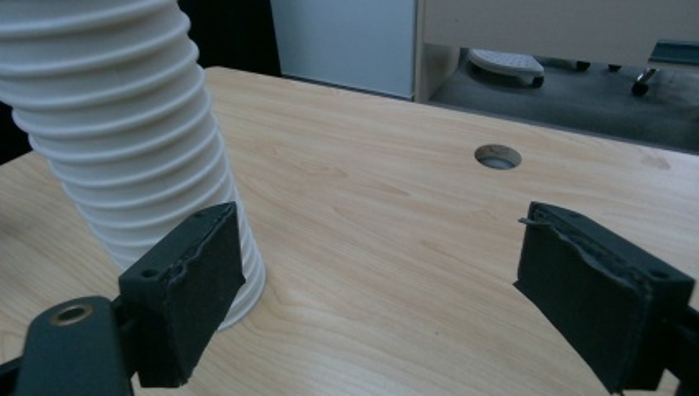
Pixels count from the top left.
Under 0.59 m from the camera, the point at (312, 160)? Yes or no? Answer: yes
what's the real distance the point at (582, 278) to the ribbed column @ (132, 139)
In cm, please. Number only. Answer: 17.5
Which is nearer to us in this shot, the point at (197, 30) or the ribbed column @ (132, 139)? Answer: ribbed column @ (132, 139)
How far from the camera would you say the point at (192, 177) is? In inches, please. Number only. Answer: 7.4
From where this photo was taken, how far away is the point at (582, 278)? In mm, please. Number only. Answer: 74
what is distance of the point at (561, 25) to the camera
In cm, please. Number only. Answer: 123.9
